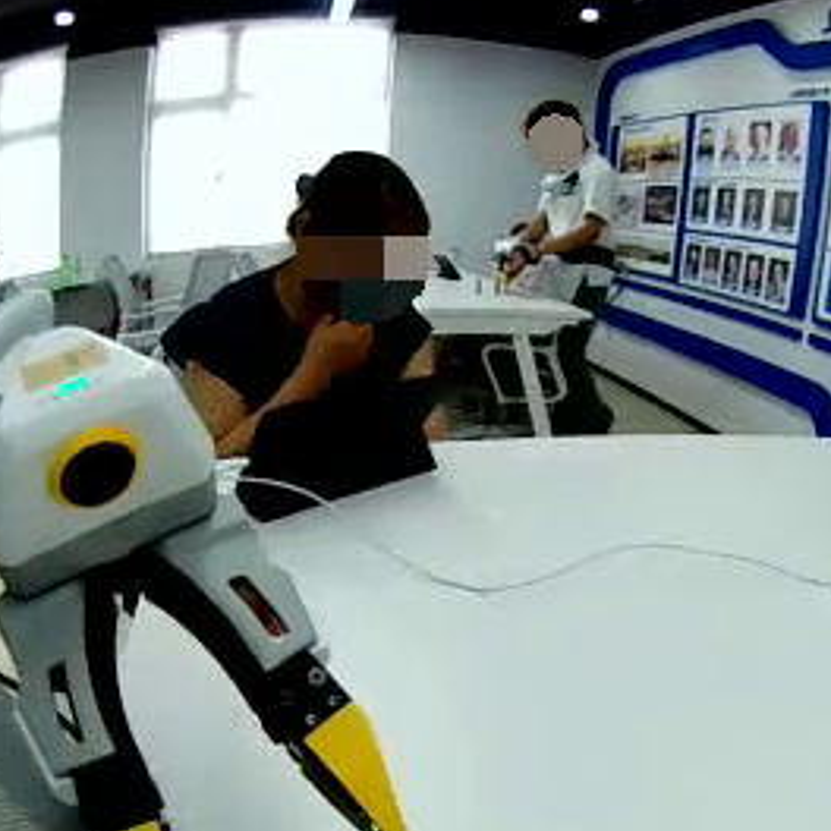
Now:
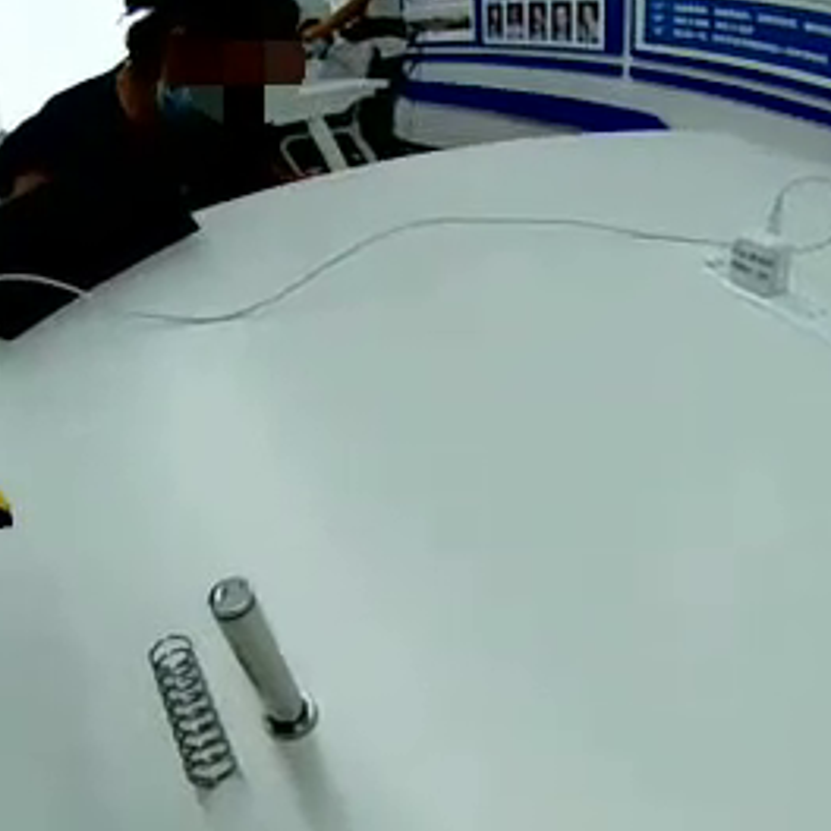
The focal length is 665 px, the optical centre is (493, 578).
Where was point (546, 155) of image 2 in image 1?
[734, 463]
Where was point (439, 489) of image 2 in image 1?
[635, 800]
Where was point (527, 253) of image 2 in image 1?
[714, 587]
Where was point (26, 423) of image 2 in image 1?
hidden
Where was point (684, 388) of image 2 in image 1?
[814, 745]
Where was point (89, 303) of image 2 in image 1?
[339, 517]
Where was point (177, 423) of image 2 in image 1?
[435, 683]
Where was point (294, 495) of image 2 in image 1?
[531, 779]
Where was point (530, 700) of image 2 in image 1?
out of view
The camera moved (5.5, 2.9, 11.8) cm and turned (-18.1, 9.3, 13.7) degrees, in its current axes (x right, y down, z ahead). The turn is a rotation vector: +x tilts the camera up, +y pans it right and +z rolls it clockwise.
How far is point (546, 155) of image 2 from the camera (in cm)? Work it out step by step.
In image 1: (734, 463)
Lens distortion: too large to triangulate
Depth by eye ≈ 67.7 cm
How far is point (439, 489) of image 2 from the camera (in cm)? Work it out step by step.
In image 1: (635, 800)
Lens distortion: too large to triangulate
Depth by eye ≈ 26.1 cm
